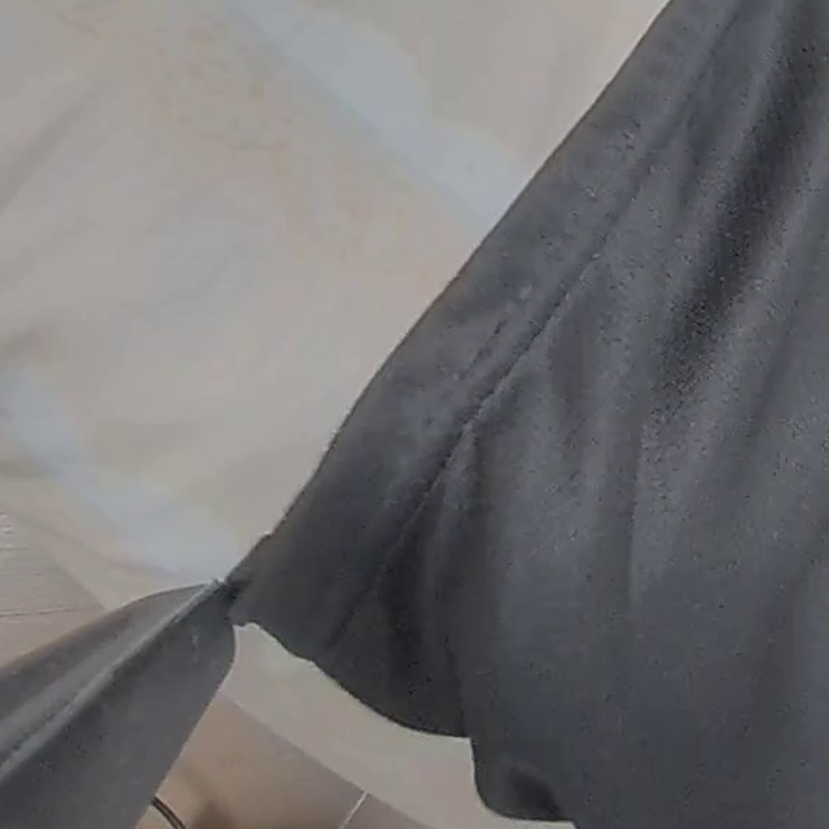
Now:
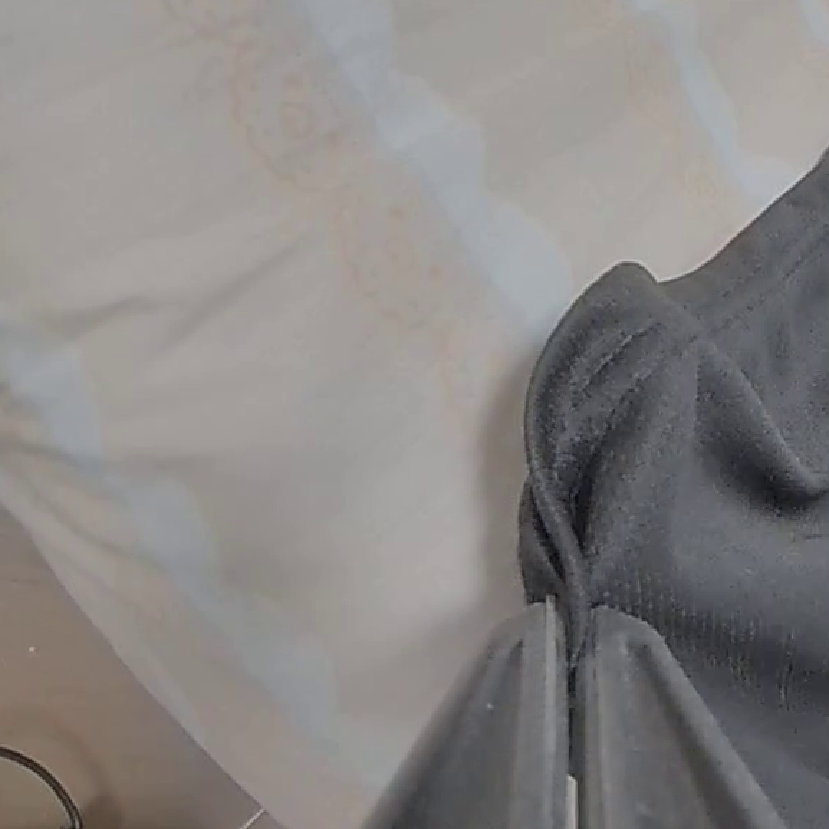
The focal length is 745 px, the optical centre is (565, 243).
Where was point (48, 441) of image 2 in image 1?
out of view
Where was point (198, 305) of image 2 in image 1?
[13, 170]
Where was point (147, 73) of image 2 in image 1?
out of view
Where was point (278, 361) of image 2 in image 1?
[101, 209]
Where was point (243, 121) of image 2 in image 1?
out of view
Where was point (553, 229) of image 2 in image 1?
[391, 31]
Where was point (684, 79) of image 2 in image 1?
out of view
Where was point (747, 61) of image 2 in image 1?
out of view
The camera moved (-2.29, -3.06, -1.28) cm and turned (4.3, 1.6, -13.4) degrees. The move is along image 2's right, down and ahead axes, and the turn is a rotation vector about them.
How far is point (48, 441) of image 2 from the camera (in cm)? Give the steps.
In image 1: out of view, so can't triangulate
Depth by eye ≈ 10.1 cm
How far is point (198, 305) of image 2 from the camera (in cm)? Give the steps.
In image 1: (13, 170)
Lens distortion: too large to triangulate
Depth by eye ≈ 10.2 cm
